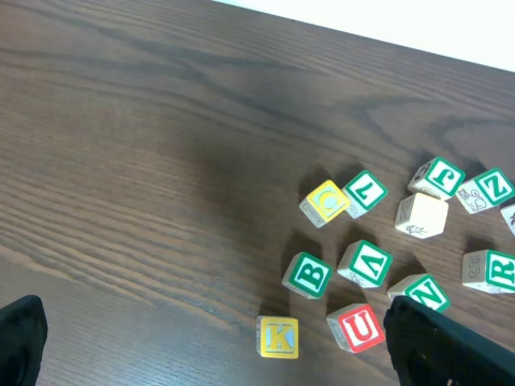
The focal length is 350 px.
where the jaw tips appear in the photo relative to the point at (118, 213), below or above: below
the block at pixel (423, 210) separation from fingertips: 28.4 centimeters
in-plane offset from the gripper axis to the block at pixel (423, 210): 18.7 centimeters to the right, then 7.7 centimeters down
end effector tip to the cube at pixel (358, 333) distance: 23.1 centimeters
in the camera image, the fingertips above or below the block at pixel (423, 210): below
